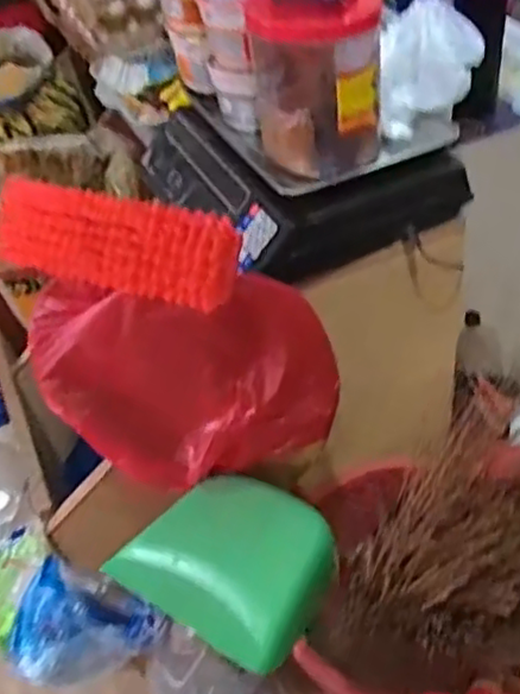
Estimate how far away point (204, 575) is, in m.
0.767
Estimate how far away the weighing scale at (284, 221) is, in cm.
94.1
